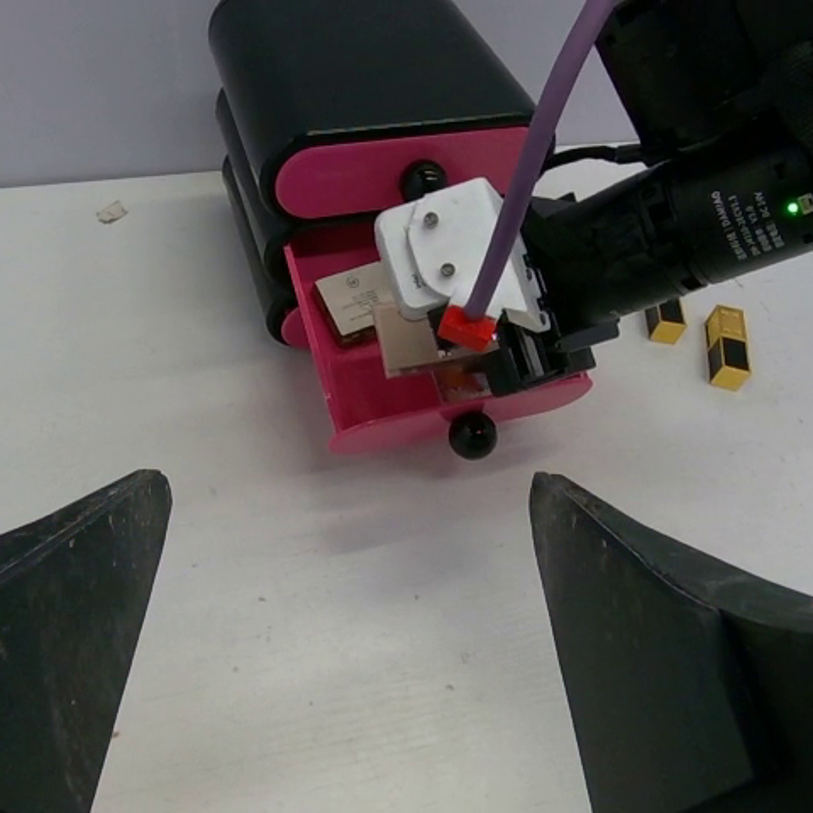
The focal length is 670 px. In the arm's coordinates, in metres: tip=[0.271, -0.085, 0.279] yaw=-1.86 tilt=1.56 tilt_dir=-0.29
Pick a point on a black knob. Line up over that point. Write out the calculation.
Black knob: at (475, 436)
Where the gripper would land: (310, 752)
Gap right in the image: about 0.085 m
Gap up in the image: about 0.162 m
Image right, in the arm's axes = (cos(yaw), sin(yaw)) = (cos(-1.86), sin(-1.86)) = (-0.285, -0.958)
Image up, in the arm's axes = (-sin(yaw), cos(yaw)) = (0.958, -0.285)
Move = gap right * image right + gap up * image up = 0.085 * (-0.285, -0.958) + 0.162 * (0.958, -0.285) = (0.131, -0.128) m
Target = tip + move = (0.271, -0.085) + (0.131, -0.128) = (0.402, -0.213) m
Distance to move = sqrt(0.131^2 + (-0.128)^2) = 0.183 m
Lined up to begin with (within 0.02 m)? 0.183 >= 0.02, so no
